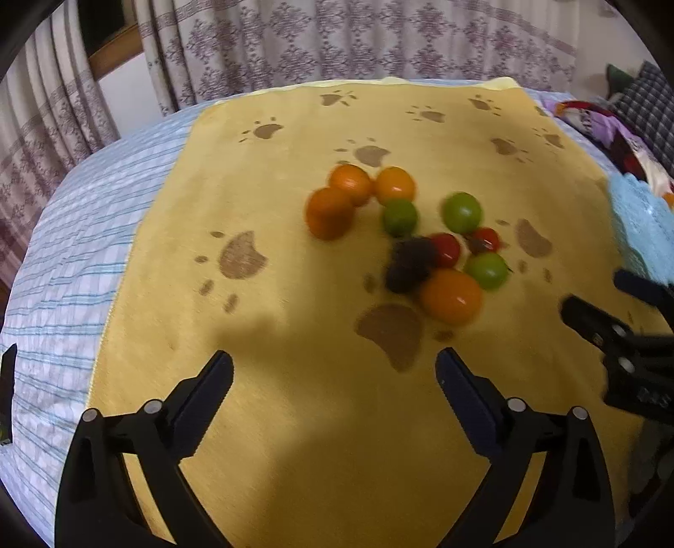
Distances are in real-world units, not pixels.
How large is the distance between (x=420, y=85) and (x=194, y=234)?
0.46 metres

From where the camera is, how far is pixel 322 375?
0.14 meters

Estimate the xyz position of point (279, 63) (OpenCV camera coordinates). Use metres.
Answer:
(-0.163, -0.632, 0.555)

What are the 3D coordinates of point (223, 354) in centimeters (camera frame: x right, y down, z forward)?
(-4.8, 3.3, 10.2)

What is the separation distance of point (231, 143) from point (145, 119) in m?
0.65

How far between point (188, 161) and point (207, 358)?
0.28m

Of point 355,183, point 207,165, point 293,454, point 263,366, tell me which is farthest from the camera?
point 207,165

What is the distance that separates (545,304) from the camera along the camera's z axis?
0.487 ft

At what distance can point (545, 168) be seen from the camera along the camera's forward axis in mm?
229

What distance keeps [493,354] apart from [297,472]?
0.444 ft

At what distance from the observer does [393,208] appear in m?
0.18

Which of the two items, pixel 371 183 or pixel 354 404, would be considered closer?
pixel 354 404

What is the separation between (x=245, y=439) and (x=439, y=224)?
8.11 inches

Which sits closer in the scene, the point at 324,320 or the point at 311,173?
the point at 324,320

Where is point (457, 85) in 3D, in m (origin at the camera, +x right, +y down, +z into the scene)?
(0.246, -0.387, 0.371)

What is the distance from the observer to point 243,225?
0.20 m

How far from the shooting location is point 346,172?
0.635ft

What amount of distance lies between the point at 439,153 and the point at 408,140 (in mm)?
42

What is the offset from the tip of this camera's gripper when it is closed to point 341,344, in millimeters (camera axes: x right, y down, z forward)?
(5, 4, 20)

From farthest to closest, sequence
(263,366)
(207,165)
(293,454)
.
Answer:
1. (207,165)
2. (263,366)
3. (293,454)

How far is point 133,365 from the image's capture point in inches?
5.49

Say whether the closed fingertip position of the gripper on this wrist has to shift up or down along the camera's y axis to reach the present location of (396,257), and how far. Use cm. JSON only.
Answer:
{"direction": "up", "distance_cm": 4.7}

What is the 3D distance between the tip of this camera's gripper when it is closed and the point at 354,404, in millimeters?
36

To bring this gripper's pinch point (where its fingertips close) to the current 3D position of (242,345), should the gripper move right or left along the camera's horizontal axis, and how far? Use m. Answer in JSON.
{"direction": "left", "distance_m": 0.057}

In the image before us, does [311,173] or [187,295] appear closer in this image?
[187,295]

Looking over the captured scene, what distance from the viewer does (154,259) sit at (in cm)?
18.7

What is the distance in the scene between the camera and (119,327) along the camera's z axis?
0.510 feet
